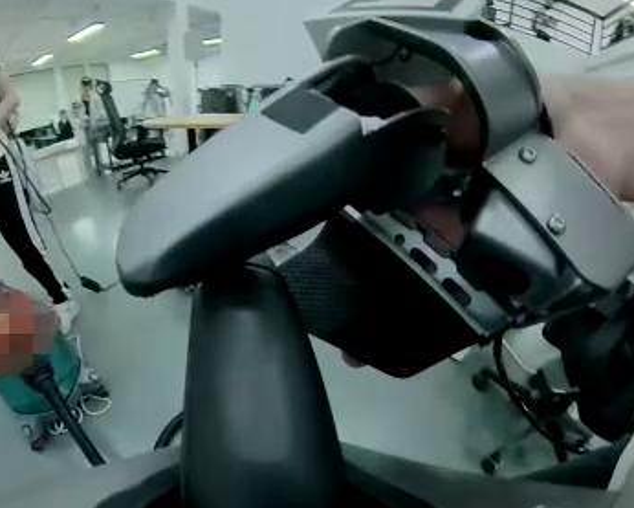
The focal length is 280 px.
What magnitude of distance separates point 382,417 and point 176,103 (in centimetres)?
485.8

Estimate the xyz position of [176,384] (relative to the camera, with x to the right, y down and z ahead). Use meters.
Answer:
(-0.516, 0.484, 0.865)

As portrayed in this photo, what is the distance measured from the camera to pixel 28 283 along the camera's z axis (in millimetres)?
1115

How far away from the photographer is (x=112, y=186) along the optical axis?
2.63m

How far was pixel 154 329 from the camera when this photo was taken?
3.496 ft

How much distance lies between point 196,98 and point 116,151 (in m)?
2.09

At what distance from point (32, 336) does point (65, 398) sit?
0.28m

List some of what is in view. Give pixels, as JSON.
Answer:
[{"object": "dark curved handle", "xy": [244, 389]}]

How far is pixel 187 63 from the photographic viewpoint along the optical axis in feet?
11.50

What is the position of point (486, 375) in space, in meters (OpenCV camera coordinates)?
(0.772, 0.499, 1.096)

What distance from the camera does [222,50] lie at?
400.8 centimetres

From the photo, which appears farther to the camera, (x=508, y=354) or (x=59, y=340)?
(x=508, y=354)

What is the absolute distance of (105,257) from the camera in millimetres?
1458

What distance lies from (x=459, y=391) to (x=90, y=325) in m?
1.72

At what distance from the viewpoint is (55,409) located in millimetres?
446

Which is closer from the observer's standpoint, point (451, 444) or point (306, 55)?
point (451, 444)

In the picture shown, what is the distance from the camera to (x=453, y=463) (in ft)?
2.62

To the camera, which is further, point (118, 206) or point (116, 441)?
point (118, 206)
